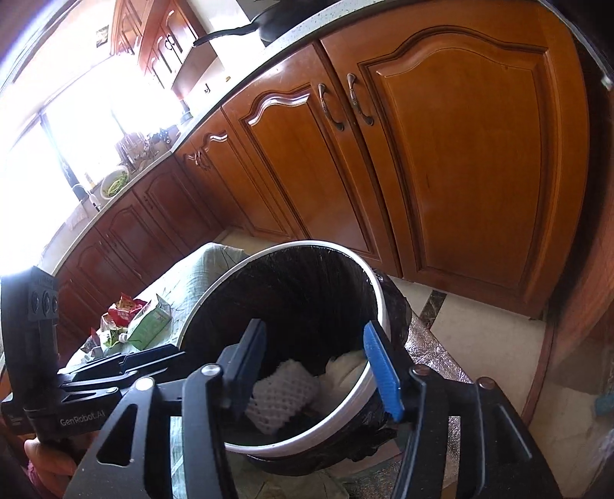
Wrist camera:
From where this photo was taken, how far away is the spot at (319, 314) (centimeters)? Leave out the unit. 26.7
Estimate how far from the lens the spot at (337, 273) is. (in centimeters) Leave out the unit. 22.4
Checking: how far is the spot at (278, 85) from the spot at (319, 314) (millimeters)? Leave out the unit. 495
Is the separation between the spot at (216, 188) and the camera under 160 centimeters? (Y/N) Y.
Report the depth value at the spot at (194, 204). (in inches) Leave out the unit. 55.4
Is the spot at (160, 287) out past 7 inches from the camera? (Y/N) Y.
